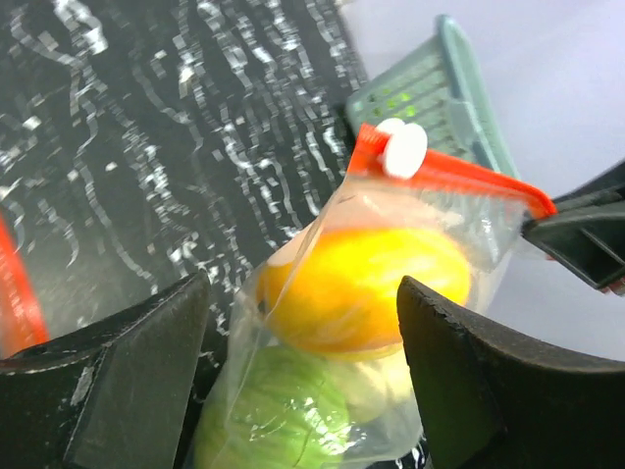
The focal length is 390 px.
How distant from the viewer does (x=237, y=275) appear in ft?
1.033

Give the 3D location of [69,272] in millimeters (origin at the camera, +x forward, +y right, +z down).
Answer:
(213, -138, 21)

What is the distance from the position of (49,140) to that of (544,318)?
79.0cm

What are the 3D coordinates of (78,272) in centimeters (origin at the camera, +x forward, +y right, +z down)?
(21.7, -13.5, 2.2)

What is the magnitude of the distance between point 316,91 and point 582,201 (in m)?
0.376

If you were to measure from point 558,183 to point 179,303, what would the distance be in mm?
721

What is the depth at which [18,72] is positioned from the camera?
8.85 inches

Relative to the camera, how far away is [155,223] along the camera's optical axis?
268 mm

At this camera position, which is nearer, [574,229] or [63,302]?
[63,302]

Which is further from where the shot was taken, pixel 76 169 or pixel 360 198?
pixel 76 169

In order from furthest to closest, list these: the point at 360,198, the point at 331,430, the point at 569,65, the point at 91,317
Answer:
the point at 569,65, the point at 91,317, the point at 331,430, the point at 360,198

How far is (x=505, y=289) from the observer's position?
73.4cm

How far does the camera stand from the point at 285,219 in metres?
0.388

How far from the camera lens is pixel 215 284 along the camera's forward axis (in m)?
0.293

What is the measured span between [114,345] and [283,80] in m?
0.445

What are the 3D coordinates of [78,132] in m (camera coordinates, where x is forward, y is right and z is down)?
(0.243, -0.151, -0.066)

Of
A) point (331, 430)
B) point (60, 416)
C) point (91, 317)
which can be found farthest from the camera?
point (91, 317)

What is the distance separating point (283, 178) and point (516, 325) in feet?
1.918

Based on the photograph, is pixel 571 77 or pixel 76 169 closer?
pixel 76 169

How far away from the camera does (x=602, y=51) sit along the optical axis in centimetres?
59.9

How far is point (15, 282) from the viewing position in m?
0.192

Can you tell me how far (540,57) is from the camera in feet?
2.097

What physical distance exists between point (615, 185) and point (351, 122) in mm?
371
